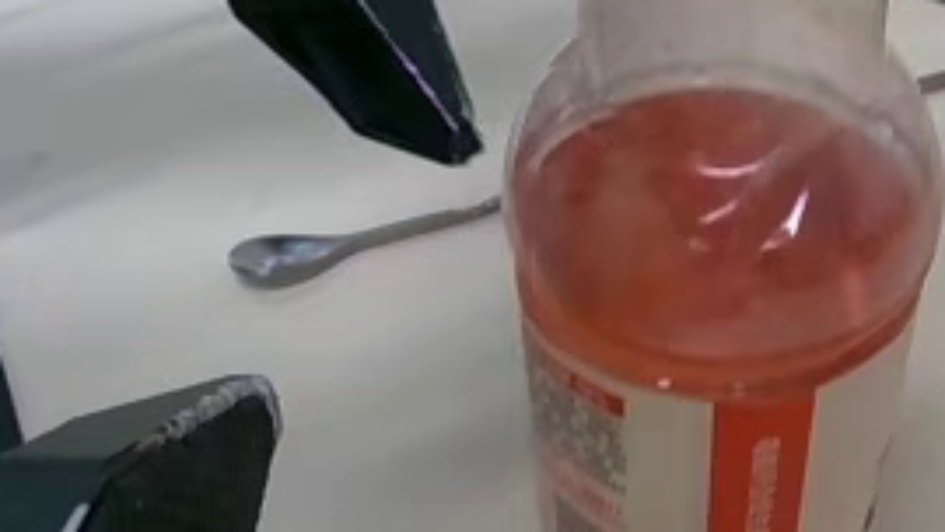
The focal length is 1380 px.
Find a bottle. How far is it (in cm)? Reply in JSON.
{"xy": [726, 159], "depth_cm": 16.8}
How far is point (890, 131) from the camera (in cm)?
17.6
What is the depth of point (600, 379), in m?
0.187
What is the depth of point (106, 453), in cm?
7.8
